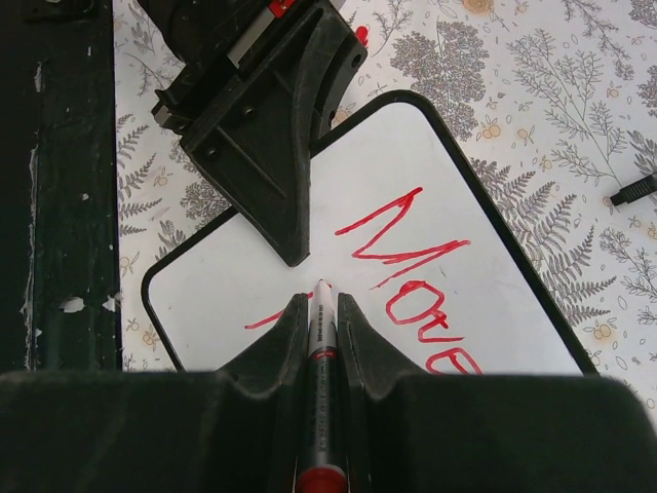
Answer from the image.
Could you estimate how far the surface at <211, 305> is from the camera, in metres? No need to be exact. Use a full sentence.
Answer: The surface at <211, 305> lies at roughly 0.24 metres from the camera.
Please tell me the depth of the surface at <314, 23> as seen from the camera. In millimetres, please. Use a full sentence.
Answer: The camera sees the surface at <314, 23> at a depth of 177 millimetres.
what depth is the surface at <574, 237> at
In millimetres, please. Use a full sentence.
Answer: The depth of the surface at <574, 237> is 319 millimetres.
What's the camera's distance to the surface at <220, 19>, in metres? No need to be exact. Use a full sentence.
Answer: The surface at <220, 19> lies at roughly 0.19 metres from the camera.
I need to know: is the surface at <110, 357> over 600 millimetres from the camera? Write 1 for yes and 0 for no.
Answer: 0
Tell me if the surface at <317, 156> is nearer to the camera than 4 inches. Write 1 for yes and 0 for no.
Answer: 0
